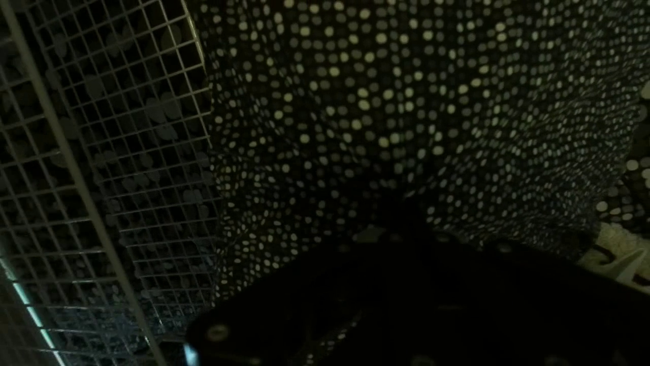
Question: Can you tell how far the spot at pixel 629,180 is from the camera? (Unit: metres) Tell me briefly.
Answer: Looking through the camera, the spot at pixel 629,180 is about 0.340m away.

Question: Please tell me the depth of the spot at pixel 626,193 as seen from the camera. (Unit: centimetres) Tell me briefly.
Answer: In this image, the depth of the spot at pixel 626,193 is roughly 34.3cm.

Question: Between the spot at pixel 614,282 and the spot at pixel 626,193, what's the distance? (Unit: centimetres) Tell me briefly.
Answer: The distance of the spot at pixel 614,282 from the spot at pixel 626,193 is about 30.9cm.

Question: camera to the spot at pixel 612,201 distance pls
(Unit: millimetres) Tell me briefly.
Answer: From the viewpoint of this photo, the spot at pixel 612,201 is 347mm away.

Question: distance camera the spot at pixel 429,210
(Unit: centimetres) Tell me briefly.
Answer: The depth of the spot at pixel 429,210 is 16.0cm.

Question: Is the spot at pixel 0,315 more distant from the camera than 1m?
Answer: nope

